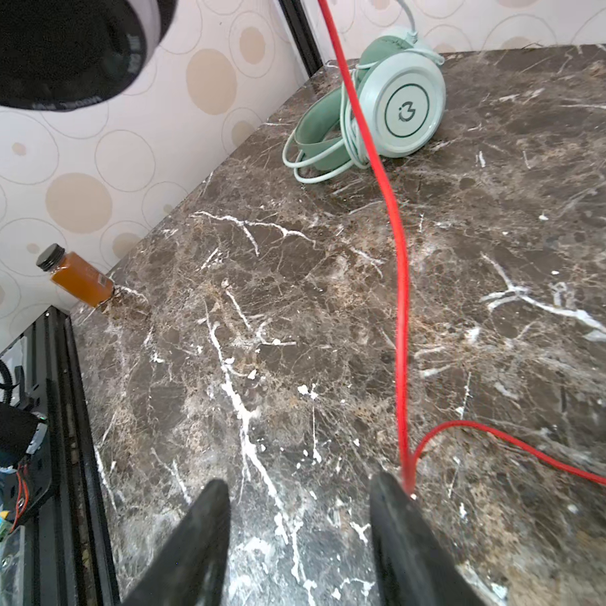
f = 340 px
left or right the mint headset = right
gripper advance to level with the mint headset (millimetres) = 359
